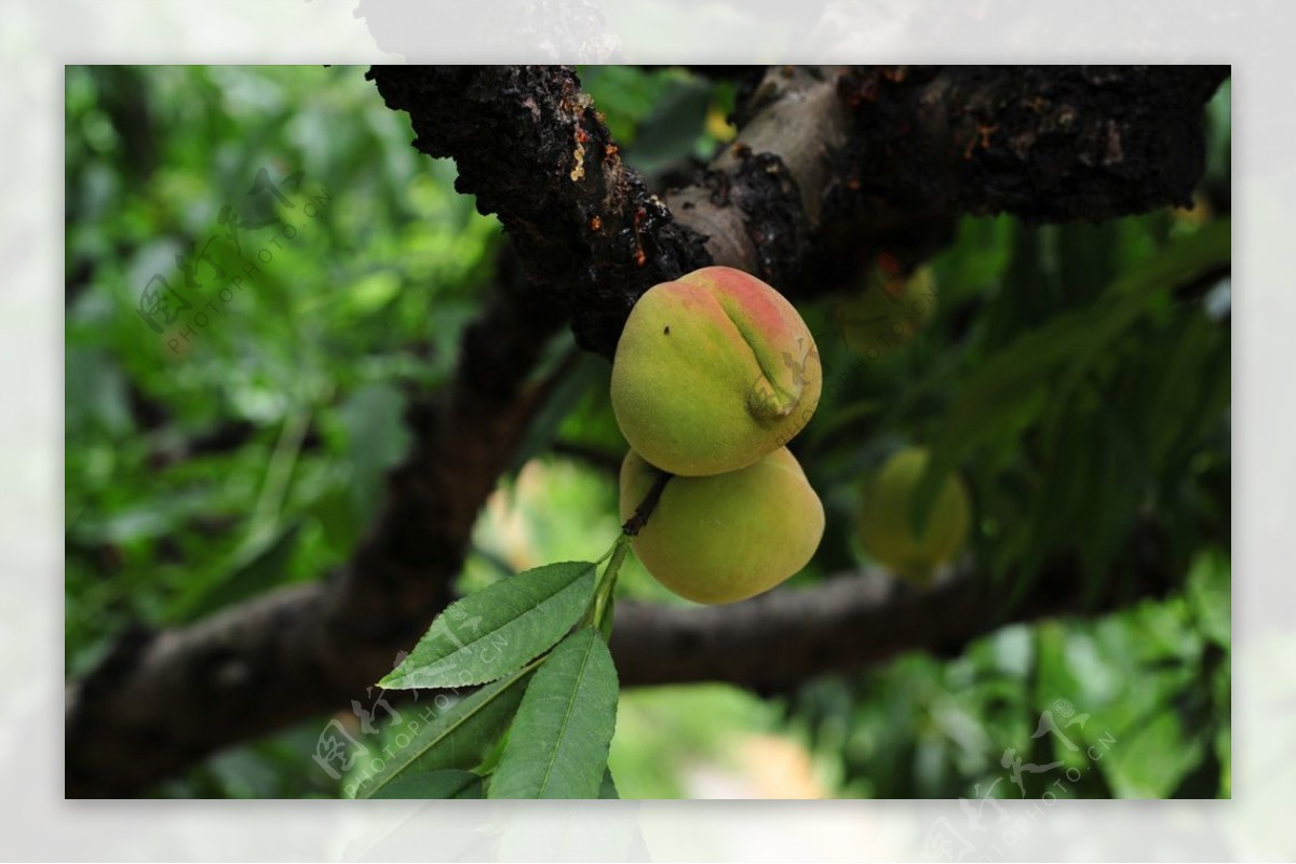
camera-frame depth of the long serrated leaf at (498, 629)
Close to 57.9 cm.

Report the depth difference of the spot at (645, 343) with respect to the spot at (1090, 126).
That's about -12.1 cm.

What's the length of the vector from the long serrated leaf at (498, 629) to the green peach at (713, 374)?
Just about 9.7 cm.

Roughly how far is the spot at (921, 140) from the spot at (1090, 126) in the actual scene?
I'd say 6.3 cm.

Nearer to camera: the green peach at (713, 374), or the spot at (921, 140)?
the green peach at (713, 374)

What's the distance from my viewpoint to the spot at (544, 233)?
Roughly 60.2 cm from the viewpoint.

